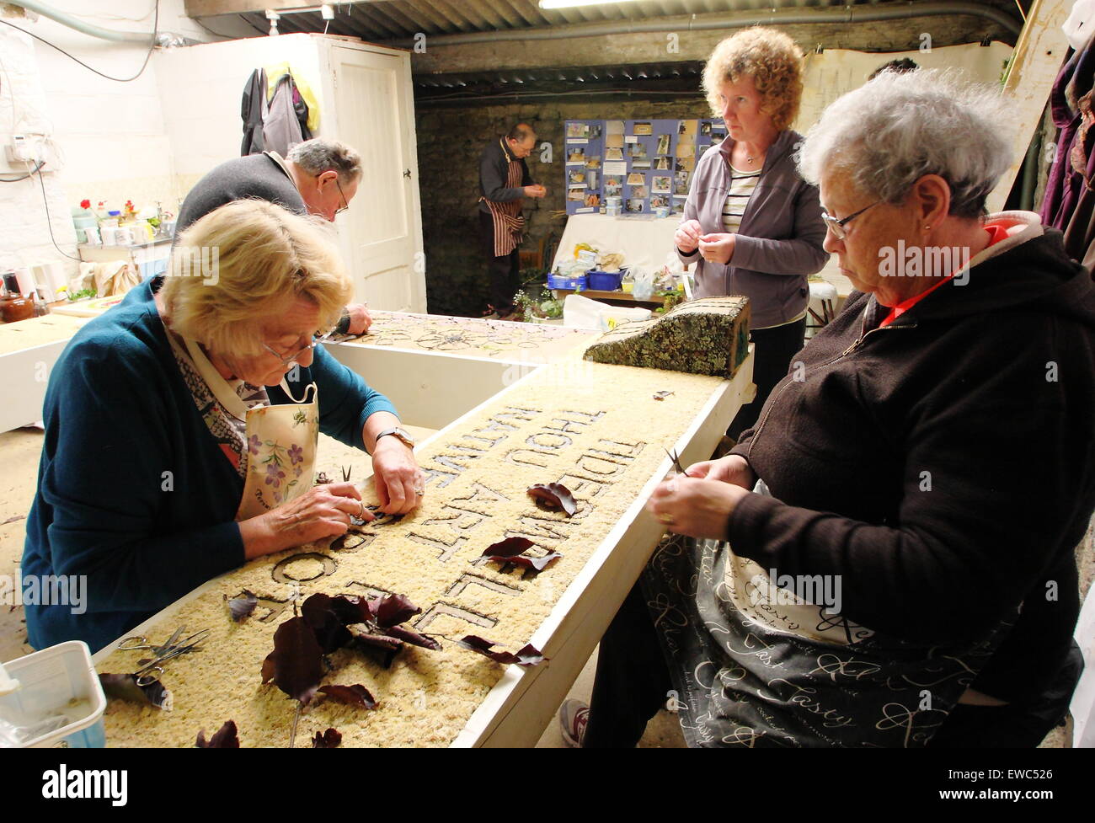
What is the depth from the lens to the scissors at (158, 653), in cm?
129.8
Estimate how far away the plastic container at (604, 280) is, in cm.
721.5
